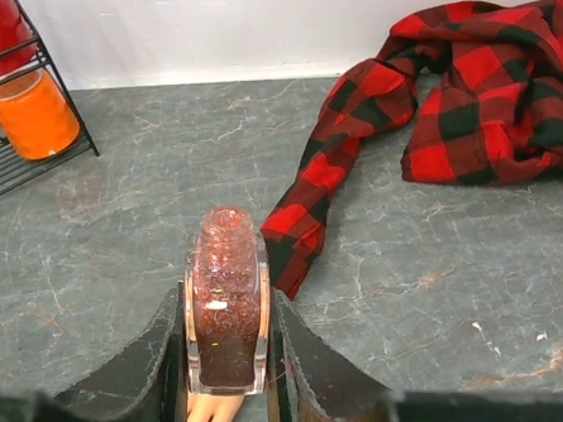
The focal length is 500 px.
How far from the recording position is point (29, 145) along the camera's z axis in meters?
0.600

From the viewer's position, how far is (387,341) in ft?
1.356

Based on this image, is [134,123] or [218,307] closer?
[218,307]

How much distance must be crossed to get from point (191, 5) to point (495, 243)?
1.591 feet

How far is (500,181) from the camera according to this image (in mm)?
500

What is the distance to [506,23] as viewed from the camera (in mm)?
563

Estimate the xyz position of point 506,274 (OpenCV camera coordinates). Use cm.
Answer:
(19.5, 5.6, 44.6)

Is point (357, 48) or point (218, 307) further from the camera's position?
point (357, 48)

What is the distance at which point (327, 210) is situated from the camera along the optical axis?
1.581 ft

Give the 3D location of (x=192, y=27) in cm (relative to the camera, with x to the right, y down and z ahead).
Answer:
(-12.4, -25.7, 69.1)

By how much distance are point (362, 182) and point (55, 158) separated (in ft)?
1.295

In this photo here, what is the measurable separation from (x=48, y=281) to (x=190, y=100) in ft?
1.056

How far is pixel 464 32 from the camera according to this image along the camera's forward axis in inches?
22.74

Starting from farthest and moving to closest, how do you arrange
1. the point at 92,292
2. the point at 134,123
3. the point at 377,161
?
1. the point at 134,123
2. the point at 377,161
3. the point at 92,292

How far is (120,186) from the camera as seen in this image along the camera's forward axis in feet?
1.912

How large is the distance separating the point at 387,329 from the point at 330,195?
139 mm

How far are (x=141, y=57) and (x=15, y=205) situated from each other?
293 mm

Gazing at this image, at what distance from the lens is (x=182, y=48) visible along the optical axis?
71.6 centimetres

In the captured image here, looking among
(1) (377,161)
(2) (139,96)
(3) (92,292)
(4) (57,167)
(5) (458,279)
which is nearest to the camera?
(5) (458,279)

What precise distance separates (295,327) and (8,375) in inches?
16.28

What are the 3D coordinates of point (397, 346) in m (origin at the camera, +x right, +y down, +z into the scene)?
(0.095, 0.111, 0.409)

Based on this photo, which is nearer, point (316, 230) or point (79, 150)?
point (316, 230)

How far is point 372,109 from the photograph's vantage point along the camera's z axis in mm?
558
